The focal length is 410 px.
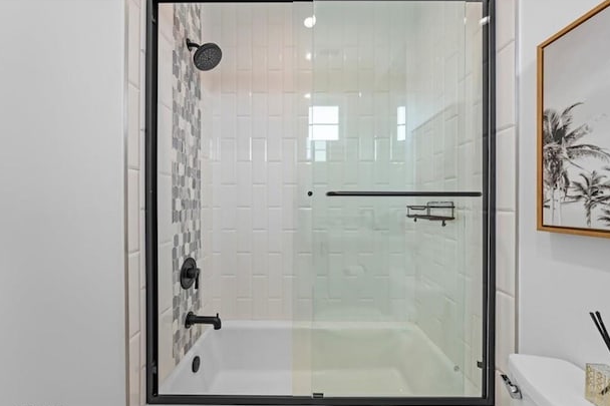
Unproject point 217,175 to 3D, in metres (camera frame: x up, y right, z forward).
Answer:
(0.16, -0.50, 2.33)

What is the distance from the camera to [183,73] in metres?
1.78

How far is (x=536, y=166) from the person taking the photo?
1.12 m

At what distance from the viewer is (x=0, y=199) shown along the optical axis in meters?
1.06

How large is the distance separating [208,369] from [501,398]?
132 cm

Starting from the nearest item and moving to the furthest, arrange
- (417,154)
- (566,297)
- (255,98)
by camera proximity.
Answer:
(566,297)
(417,154)
(255,98)

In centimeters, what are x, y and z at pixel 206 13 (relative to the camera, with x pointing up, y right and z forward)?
(101, -53, 217)

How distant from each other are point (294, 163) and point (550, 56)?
57.5 inches

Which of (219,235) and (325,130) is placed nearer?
(325,130)

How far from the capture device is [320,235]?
1438mm

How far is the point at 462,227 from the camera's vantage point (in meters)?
1.41

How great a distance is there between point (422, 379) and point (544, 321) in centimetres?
47

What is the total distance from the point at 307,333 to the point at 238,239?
2.99 ft

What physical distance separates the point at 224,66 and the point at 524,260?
1812mm

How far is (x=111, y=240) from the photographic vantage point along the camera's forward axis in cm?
114

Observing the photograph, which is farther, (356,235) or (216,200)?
(216,200)

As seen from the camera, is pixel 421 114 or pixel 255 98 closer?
pixel 421 114

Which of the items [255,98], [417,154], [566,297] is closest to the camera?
[566,297]

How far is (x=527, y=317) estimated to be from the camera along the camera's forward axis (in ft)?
3.87

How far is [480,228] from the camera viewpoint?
1.36 metres

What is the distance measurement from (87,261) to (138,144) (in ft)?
1.27

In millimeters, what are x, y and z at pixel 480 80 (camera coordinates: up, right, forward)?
(406, 580, 1360)

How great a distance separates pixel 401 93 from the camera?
4.70 feet
